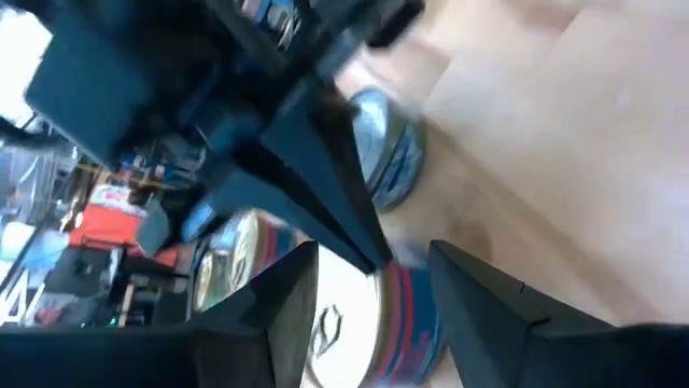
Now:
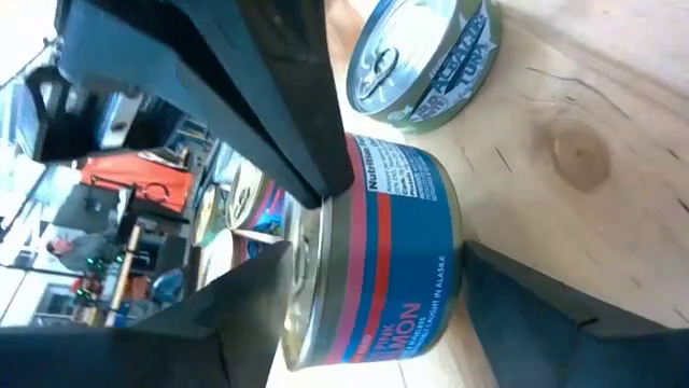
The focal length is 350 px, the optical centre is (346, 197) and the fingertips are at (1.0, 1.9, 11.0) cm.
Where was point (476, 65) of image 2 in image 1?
[407, 170]
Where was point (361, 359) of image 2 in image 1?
out of view
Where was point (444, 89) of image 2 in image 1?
[386, 189]
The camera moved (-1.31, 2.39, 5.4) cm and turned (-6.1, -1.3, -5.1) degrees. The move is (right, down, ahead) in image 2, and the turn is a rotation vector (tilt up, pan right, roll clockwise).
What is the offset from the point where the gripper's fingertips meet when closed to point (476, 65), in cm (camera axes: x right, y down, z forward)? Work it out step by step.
Match in image 1: (407, 170)
Lens distortion: small
Corrected for the turn = (407, 170) rotated by (6.1, 1.3, 5.1) degrees = (420, 138)
Disparity in y = 138 − 65 = 73 px
Pixels from centre = 138 − 197 = -59 px
Depth = (focal length × move down − pixels from centre × move ahead) ÷ disparity = (350 × 2.39 − (-59) × 5.4) ÷ 73 = (836.5 − (-318.6)) ÷ 73 = 1155.1 ÷ 73 = 15.8 cm
Right of the camera = (x − centre x) × depth ÷ focal length = (476 − 346) × 15.8 ÷ 350 = 5.9 cm
Down from the camera = (y − centre y) × depth ÷ focal length = (65 − 197) × 15.8 ÷ 350 = -6.0 cm
Offset = (right, down, depth) − fingertips = (5.9, -6.0, 15.8) − (1.0, 1.9, 11.0) = (4.9, -7.9, 4.8) cm
Between the fingers? no
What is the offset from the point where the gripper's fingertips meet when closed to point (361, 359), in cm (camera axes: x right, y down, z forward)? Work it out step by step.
Match in image 1: out of view, so can't triangulate
Estimated depth ≈ 9.9 cm
Right of the camera = (x − centre x) × depth ÷ focal length = (361 − 346) × 9.9 ÷ 350 = 0.4 cm
Down from the camera = (y − centre y) × depth ÷ focal length = (359 − 197) × 9.9 ÷ 350 = 4.6 cm
Offset = (right, down, depth) − fingertips = (0.4, 4.6, 9.9) − (1.0, 1.9, 11.0) = (-0.6, 2.7, -1.1) cm
Between the fingers? no
